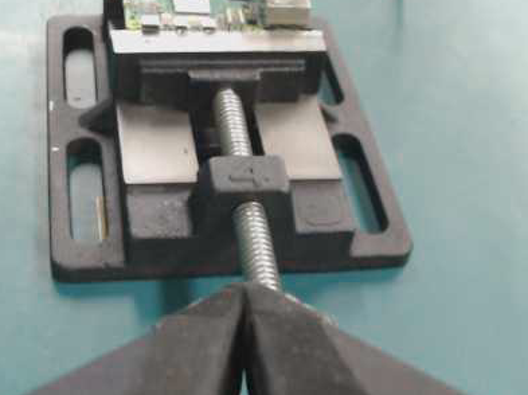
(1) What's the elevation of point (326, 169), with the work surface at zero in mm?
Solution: 31 millimeters
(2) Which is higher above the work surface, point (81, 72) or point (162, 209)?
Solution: point (162, 209)
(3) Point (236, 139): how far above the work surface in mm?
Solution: 44 millimeters
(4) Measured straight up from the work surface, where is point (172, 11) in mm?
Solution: 58 millimeters
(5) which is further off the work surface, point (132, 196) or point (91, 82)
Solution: point (132, 196)
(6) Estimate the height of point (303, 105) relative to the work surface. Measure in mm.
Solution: 31 millimeters
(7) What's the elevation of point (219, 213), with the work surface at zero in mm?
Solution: 41 millimeters
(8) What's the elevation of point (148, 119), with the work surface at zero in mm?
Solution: 30 millimeters
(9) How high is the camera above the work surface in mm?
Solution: 292 millimeters
